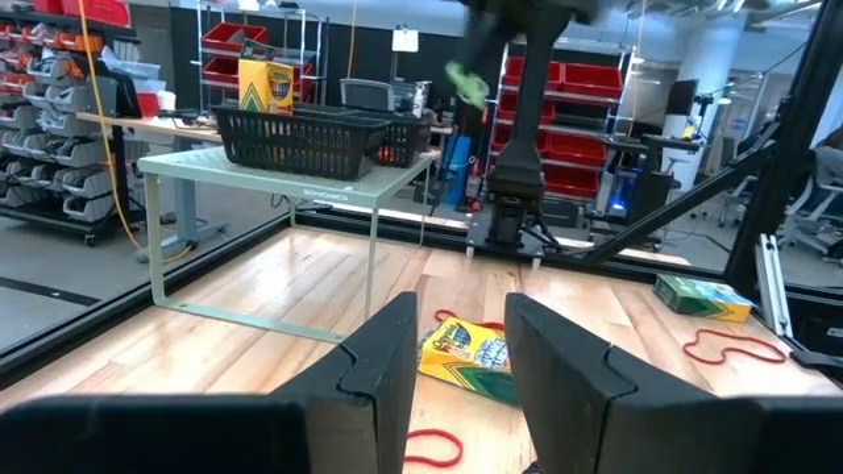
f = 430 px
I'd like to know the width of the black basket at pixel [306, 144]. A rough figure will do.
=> Somewhere near 5cm.
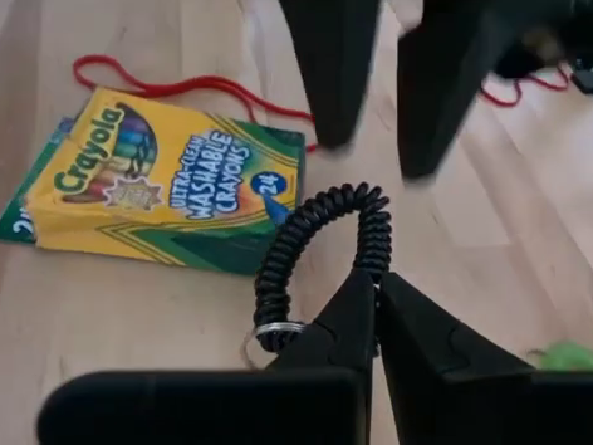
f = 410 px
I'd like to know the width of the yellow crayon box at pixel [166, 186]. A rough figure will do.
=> Somewhere near 10cm.
